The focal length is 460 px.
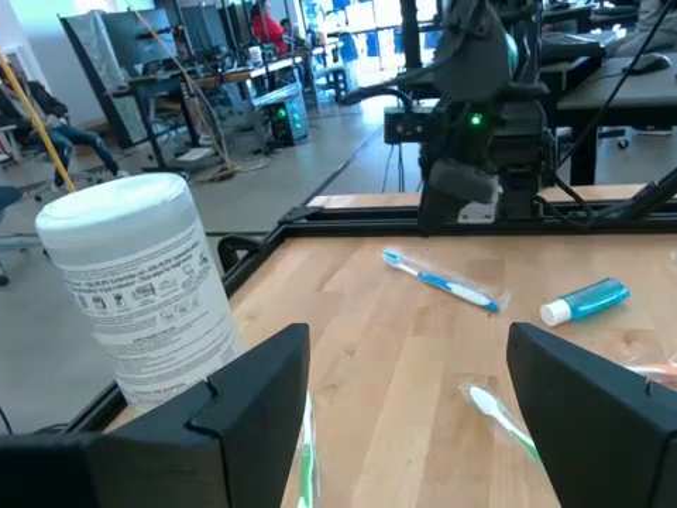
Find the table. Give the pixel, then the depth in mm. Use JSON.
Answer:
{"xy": [404, 381], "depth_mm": 413}

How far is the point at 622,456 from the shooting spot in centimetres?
6.3

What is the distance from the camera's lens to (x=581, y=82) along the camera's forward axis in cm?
110.3

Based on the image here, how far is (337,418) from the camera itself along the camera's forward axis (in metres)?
0.391

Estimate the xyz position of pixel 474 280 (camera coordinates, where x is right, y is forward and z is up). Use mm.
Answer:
(164, 540, -31)

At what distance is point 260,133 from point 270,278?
13.653 feet

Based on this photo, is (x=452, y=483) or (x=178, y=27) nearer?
(x=452, y=483)

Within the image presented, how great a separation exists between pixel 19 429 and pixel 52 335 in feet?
2.151

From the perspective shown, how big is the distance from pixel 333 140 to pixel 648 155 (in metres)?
2.829

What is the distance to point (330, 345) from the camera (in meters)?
0.483

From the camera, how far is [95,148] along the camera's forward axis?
4.311 m

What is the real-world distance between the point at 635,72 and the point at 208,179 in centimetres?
365.1

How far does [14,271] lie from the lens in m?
3.127

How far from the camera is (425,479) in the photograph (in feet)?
1.057

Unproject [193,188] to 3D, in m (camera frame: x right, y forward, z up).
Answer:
(-1.259, 4.083, 0.575)

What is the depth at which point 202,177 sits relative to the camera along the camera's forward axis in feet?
13.950

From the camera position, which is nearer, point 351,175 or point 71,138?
point 351,175

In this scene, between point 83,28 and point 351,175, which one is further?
point 83,28
